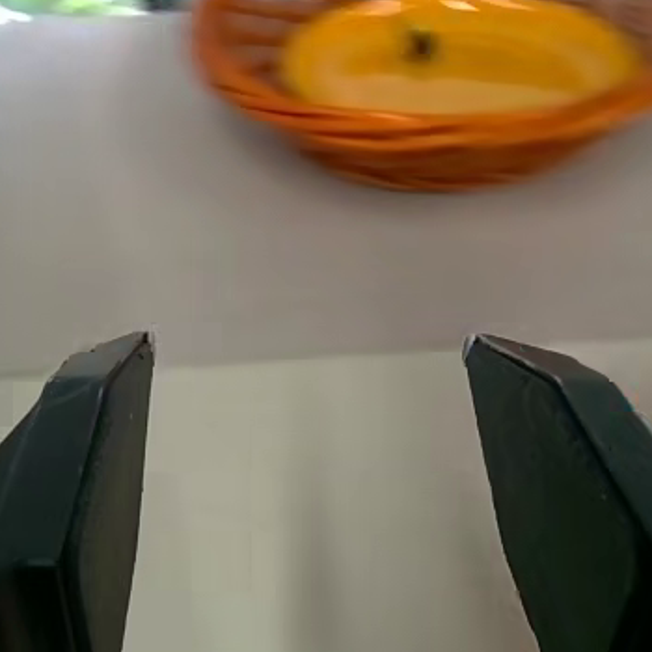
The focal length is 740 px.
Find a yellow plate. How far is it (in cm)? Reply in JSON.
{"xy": [451, 51], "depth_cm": 43.6}
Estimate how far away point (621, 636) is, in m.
0.064
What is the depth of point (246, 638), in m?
0.224
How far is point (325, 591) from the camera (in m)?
0.231
